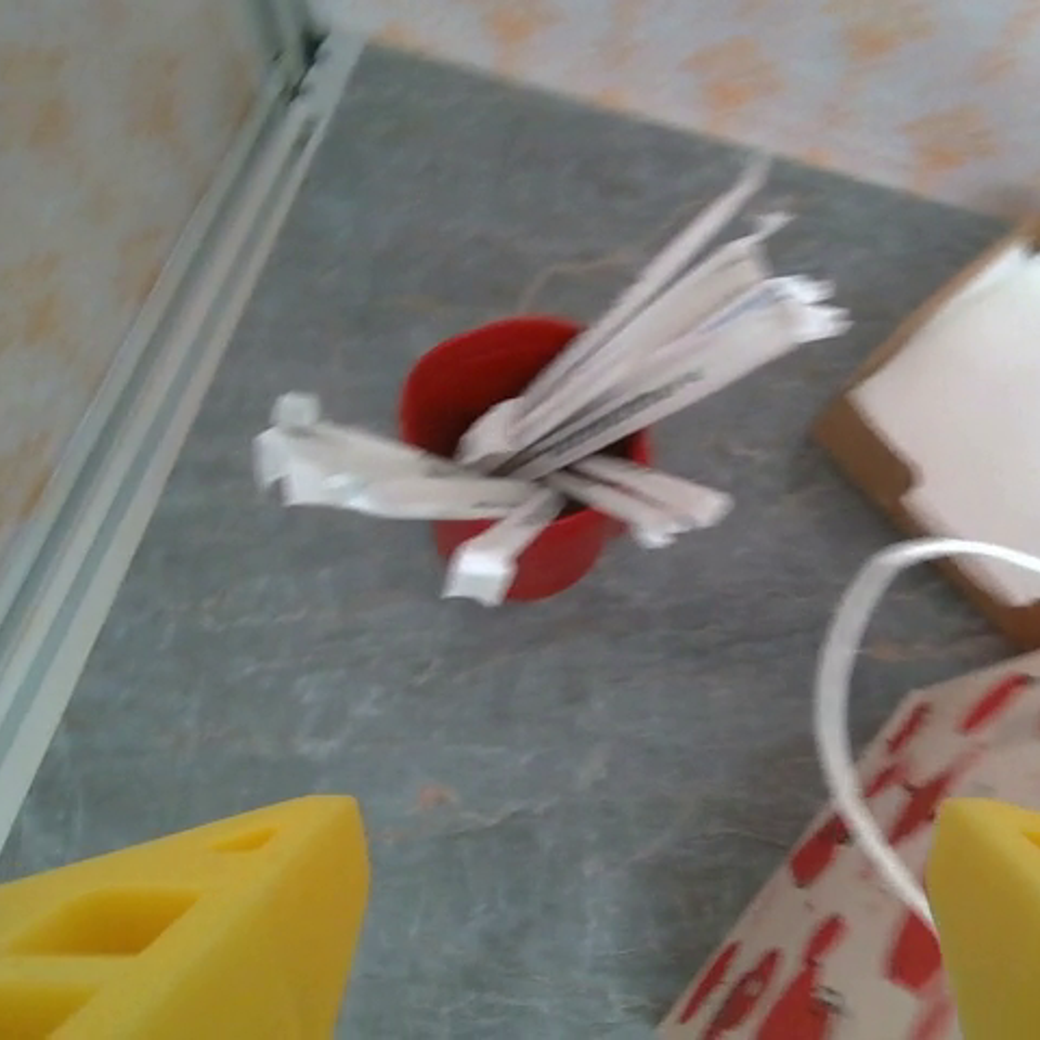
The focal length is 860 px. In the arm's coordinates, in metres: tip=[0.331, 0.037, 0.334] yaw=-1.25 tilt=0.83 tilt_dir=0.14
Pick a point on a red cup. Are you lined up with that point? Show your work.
Red cup: pixel (484, 367)
Spot straight below the gripper: (518, 843)
Error right in the image: about -0.027 m
Error up in the image: about 0.194 m
Image right, in the arm's axes = (cos(yaw), sin(yaw)) = (cos(-1.25), sin(-1.25)) = (0.315, -0.949)
Image up, in the arm's axes = (-sin(yaw), cos(yaw)) = (0.949, 0.315)
Move = error right * image right + error up * image up = -0.027 * (0.315, -0.949) + 0.194 * (0.949, 0.315) = (0.176, 0.087) m
Goal = tip + move = (0.331, 0.037) + (0.176, 0.087) = (0.507, 0.124) m
Length of the move = sqrt(0.176^2 + 0.087^2) = 0.196 m
Lined up (within 0.02 m)? 0.196 >= 0.02, so no
